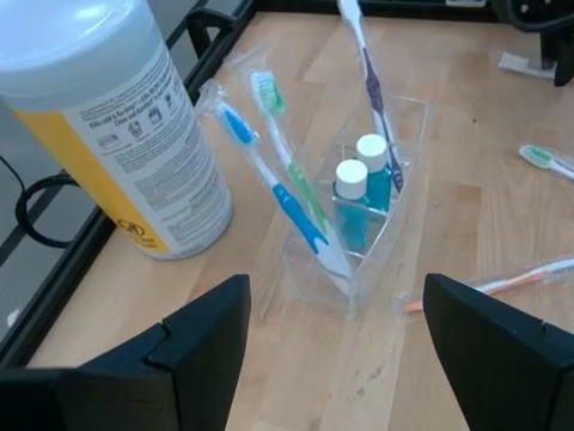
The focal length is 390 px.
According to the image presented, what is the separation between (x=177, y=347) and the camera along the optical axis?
0.214 feet

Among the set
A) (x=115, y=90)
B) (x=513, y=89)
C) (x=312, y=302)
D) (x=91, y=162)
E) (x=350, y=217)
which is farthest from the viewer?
(x=513, y=89)

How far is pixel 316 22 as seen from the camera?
56.8 cm

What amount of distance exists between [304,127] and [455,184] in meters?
0.178

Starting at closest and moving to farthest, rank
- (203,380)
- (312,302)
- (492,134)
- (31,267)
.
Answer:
1. (203,380)
2. (312,302)
3. (492,134)
4. (31,267)

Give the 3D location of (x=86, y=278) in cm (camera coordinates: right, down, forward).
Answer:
(-19.3, 6.1, 37.8)

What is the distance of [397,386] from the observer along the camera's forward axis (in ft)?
0.922

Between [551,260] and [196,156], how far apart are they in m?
0.304

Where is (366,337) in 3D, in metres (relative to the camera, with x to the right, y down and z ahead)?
(0.063, 0.097, 0.305)

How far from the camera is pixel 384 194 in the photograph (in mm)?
295

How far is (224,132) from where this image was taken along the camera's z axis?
1.526ft

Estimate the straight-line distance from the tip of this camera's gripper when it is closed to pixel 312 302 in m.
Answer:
0.226

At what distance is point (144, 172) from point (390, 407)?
24.2cm

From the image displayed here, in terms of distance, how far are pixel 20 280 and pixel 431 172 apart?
1.544 meters

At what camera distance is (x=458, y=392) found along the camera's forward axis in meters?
0.086

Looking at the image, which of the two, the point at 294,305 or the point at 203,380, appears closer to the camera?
the point at 203,380

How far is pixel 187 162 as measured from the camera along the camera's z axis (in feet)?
0.969

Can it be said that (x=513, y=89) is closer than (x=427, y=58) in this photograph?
Yes

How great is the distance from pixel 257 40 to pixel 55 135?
1.307ft

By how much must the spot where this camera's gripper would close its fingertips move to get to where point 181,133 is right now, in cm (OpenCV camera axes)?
(-8.9, -7.9, 17.1)

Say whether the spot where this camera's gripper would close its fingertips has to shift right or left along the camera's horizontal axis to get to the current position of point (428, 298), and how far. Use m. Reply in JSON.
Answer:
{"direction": "right", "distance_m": 0.025}

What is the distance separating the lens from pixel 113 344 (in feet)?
1.100

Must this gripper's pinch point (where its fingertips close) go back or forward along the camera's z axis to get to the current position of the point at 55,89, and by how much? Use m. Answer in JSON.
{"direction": "forward", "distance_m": 0.103}

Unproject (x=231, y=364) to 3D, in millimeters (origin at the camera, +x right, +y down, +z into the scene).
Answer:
(-12, 34, 87)

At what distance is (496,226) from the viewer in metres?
0.340

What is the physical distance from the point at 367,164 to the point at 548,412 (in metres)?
0.240

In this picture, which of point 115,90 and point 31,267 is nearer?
point 115,90
